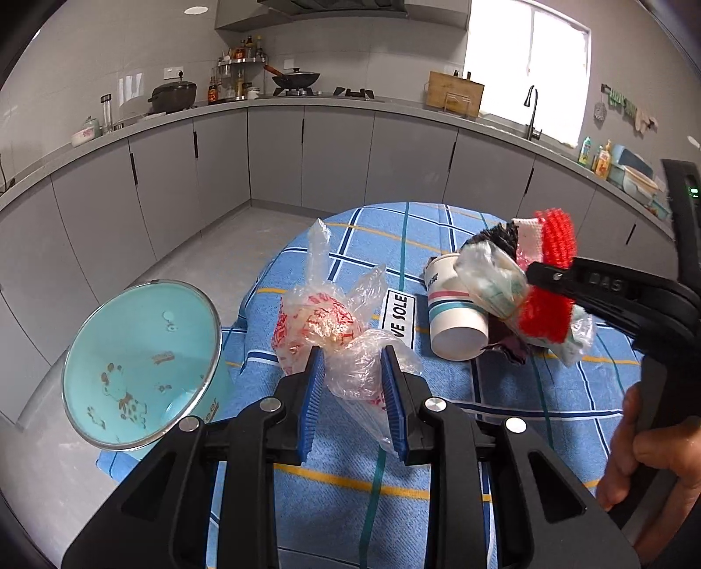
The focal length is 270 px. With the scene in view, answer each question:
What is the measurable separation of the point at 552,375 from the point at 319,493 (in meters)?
0.25

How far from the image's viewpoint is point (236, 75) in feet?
4.98

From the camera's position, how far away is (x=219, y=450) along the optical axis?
0.06m

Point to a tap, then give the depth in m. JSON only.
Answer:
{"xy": [532, 114], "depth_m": 1.180}

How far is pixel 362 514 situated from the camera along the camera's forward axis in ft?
0.40

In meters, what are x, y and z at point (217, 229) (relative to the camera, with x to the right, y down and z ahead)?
(-0.839, -0.372, 1.523)

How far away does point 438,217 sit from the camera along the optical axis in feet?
1.50

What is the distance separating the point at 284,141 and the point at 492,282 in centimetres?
158.5

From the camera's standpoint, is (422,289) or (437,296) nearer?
(437,296)

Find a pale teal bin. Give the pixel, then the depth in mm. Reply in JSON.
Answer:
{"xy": [140, 363], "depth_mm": 307}

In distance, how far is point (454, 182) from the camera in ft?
4.16

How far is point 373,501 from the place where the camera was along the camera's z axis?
5.05 inches

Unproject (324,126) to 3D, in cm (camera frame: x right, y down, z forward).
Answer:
(-14.4, -88.9, 129.4)

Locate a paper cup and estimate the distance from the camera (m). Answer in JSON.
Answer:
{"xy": [455, 315], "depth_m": 0.208}

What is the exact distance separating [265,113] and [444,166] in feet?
3.57

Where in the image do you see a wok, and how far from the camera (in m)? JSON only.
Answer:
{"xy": [295, 79], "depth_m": 1.294}

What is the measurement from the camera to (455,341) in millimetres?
213

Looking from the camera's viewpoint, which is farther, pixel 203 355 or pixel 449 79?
pixel 449 79

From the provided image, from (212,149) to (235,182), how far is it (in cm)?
32.2

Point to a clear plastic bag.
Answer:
(363, 367)

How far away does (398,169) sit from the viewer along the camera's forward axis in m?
1.33

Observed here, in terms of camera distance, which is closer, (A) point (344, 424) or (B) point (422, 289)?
(A) point (344, 424)
